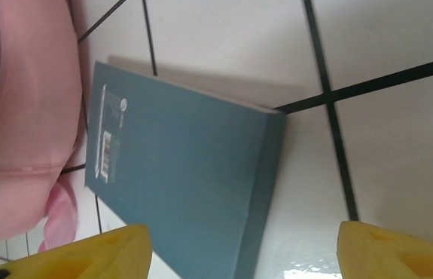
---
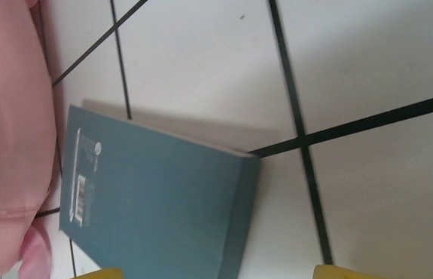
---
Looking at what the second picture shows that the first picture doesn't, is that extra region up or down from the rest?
up
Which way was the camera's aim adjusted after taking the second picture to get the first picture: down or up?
down
